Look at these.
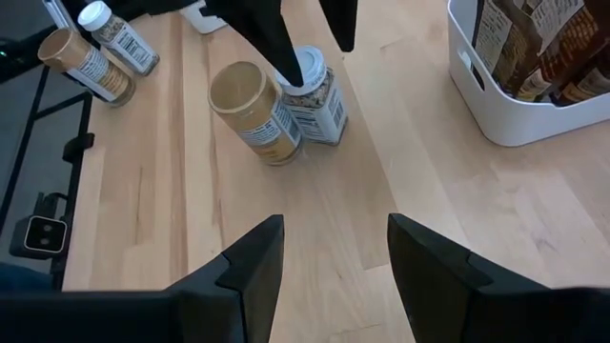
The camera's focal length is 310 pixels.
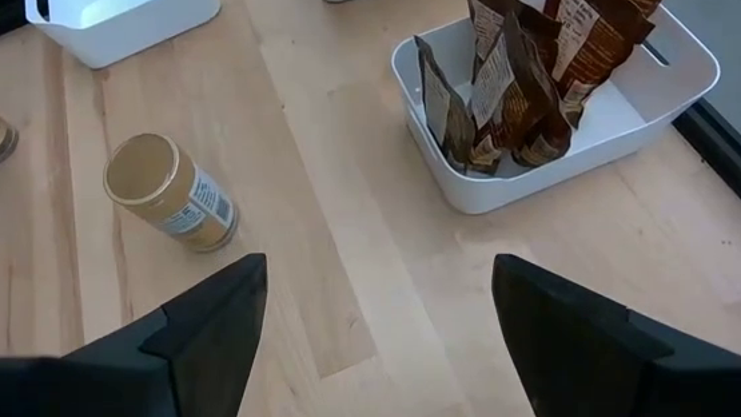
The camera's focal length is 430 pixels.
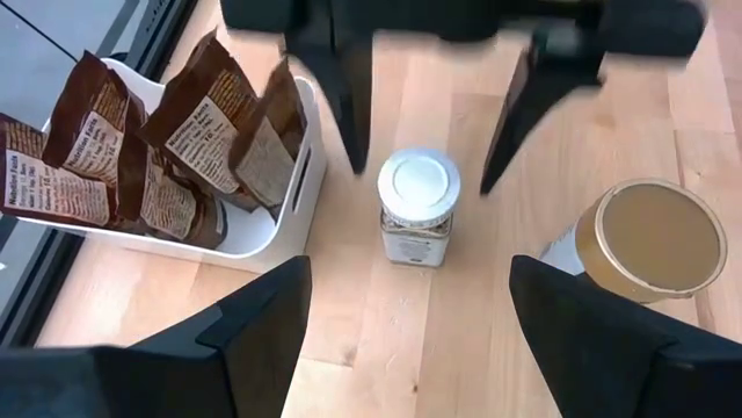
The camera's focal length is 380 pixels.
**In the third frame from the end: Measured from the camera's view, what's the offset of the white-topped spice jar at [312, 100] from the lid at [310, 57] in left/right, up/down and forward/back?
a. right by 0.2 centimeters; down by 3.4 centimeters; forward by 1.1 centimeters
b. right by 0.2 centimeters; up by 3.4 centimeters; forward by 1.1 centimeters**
a

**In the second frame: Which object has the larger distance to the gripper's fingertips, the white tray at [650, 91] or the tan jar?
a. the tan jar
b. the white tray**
b

